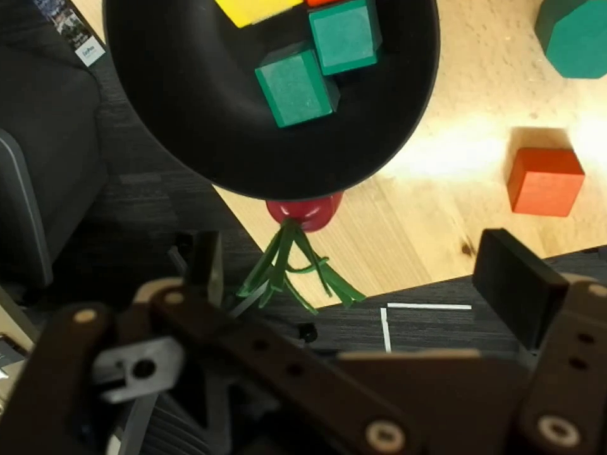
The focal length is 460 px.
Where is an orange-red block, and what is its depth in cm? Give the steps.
Pixel: (546, 182)
Endpoints: (543, 216), (548, 148)
Span in pixels = √((548 − 543)² + (216 − 148)²) = 68 px
Real span ≈ 4.3 cm
Distance from the camera = focal length × real span ÷ span in pixels = 460 × 4.3 ÷ 68 = 29.1 cm
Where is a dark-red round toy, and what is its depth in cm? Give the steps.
Pixel: (305, 214)
Endpoints: (273, 218), (336, 211)
Span in pixels = √((336 − 273)² + (218 − 211)²) = 63 px
Real span ≈ 4.4 cm
Distance from the camera = focal length × real span ÷ span in pixels = 460 × 4.4 ÷ 63 = 32.1 cm
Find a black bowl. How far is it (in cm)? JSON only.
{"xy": [185, 107], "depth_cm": 29.7}
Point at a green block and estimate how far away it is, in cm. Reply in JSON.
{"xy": [593, 38], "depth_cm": 23.3}
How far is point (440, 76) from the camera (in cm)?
28.9
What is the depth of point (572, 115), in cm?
27.7
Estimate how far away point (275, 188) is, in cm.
29.0
